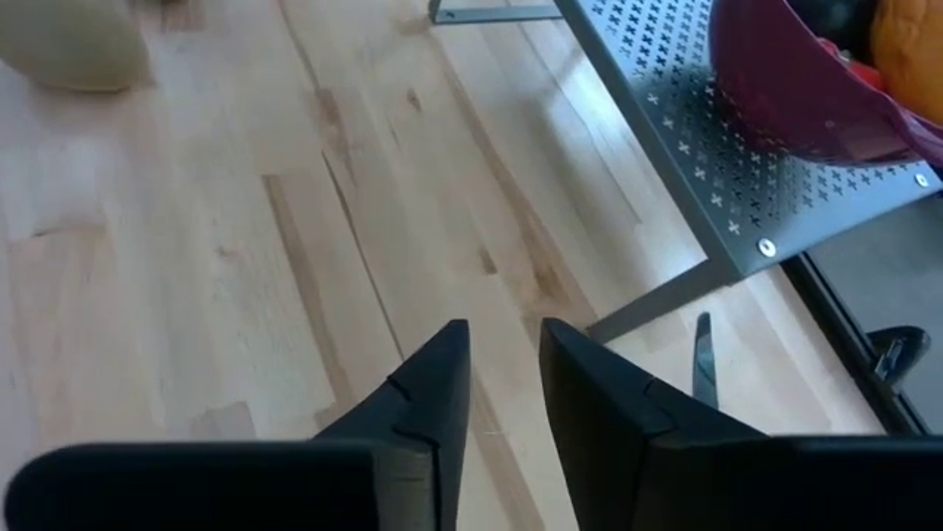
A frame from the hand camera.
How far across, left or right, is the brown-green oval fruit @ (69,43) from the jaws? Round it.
Left by 24 cm
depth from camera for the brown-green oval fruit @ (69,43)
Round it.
~27 cm
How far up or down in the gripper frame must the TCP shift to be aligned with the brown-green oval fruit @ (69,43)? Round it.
Up by 8 cm
